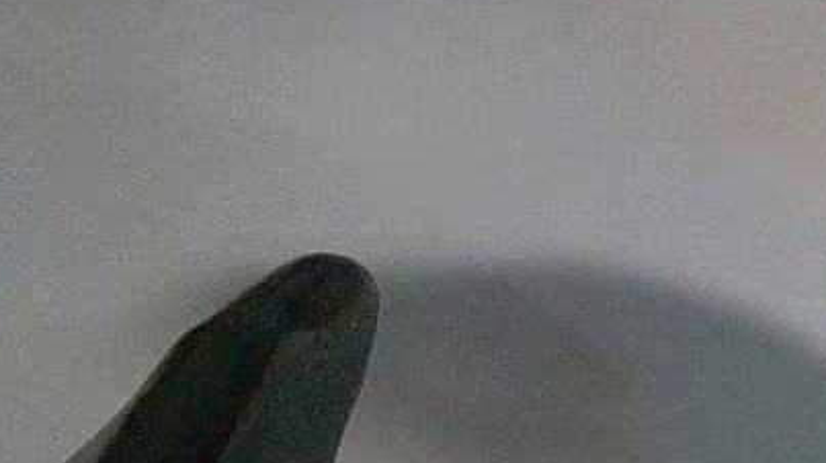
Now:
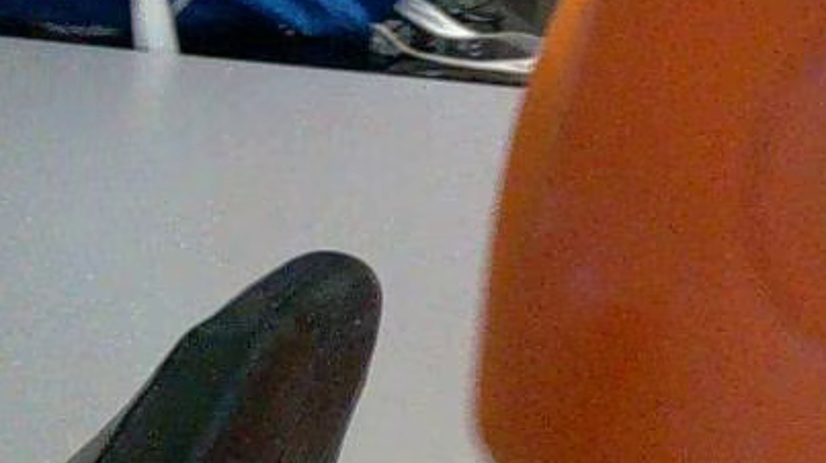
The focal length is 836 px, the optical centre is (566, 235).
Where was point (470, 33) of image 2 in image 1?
out of view
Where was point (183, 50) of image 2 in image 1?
out of view
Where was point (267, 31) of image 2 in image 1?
out of view
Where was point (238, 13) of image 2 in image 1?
out of view
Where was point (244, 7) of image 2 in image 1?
out of view
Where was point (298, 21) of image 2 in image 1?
out of view
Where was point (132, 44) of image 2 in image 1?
out of view
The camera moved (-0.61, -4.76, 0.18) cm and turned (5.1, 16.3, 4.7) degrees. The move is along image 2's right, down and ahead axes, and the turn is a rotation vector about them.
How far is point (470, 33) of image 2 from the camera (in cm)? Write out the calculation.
In image 1: out of view, so can't triangulate
Estimated depth: about 82.7 cm
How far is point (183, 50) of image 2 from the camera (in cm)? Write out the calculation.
In image 1: out of view, so can't triangulate
Estimated depth: about 63.8 cm
